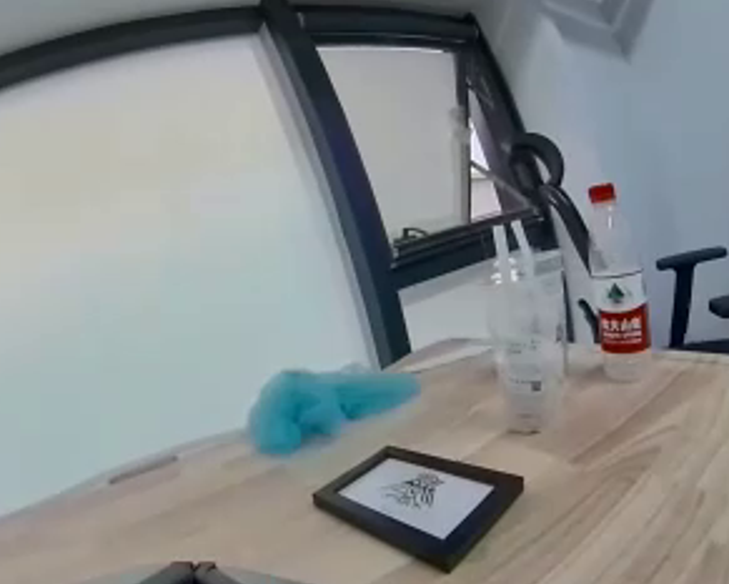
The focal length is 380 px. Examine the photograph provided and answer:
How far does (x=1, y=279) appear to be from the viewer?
60.7cm

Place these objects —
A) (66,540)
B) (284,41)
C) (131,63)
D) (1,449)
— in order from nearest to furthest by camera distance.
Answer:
(66,540) < (1,449) < (131,63) < (284,41)

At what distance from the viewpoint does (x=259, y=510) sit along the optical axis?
324 millimetres

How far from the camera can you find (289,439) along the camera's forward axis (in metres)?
0.446

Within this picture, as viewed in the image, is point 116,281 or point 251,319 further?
point 251,319

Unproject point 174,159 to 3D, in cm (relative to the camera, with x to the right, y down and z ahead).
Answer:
(-45.4, -36.2, 88.4)

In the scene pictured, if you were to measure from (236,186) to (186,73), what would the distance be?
1.178 feet

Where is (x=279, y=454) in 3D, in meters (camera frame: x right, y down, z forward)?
(-0.098, 0.205, 0.445)

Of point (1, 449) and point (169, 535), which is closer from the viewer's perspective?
point (169, 535)

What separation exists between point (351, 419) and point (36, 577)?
0.432 metres

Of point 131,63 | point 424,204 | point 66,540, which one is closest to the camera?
point 66,540

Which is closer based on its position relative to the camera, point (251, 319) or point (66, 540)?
point (66, 540)

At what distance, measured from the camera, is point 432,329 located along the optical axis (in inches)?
49.90

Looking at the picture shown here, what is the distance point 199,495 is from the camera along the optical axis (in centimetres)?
36.5

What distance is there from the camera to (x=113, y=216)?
78.1 centimetres

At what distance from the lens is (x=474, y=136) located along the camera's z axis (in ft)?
5.543

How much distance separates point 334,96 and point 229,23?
365 mm

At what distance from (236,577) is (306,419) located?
1.299 feet

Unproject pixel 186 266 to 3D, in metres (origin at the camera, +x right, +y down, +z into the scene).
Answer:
(-0.425, -0.075, 0.870)

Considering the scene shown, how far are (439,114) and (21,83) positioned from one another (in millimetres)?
1444

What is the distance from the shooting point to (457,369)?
0.632 metres

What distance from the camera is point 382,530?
26.6 centimetres

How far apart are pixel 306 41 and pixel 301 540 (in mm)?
1221
